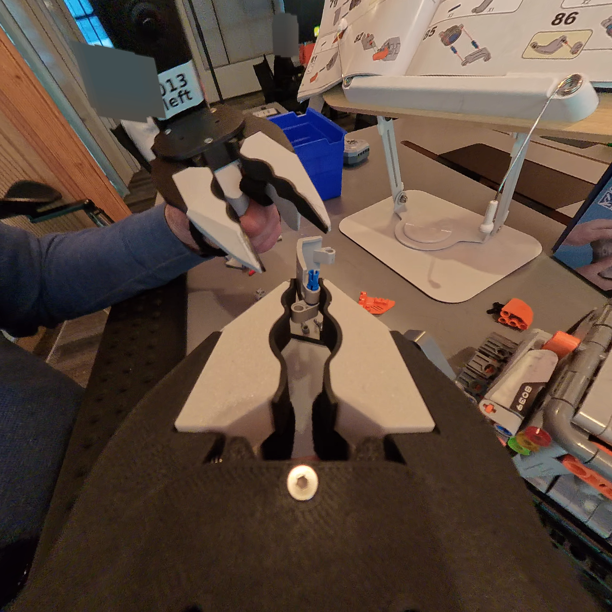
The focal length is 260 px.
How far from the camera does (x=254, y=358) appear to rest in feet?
0.270

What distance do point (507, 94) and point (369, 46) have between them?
0.147 meters

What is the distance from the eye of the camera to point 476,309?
27.1 cm

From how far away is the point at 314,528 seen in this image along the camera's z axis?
1.72 inches

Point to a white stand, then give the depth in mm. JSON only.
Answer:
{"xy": [440, 245], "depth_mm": 334}

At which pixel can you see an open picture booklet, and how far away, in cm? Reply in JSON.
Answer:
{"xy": [430, 36], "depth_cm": 22.1}

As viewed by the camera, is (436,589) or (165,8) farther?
(165,8)

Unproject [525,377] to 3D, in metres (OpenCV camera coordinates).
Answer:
(0.101, 0.033, 0.119)

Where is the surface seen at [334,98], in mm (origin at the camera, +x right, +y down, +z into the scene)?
(33, -246, 305)

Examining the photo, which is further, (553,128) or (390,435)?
(553,128)

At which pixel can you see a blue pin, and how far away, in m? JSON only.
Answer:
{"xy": [311, 278], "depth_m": 0.125}

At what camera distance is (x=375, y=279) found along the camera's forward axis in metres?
0.323

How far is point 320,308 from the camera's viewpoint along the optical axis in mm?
129

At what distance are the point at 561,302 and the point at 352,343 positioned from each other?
0.296 meters

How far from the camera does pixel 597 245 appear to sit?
252mm

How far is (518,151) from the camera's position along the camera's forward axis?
0.217 m

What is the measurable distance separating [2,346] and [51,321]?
3.33 inches

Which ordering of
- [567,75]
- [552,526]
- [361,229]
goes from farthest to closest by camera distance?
1. [361,229]
2. [567,75]
3. [552,526]

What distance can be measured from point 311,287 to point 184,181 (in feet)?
0.405

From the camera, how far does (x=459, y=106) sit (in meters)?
0.211
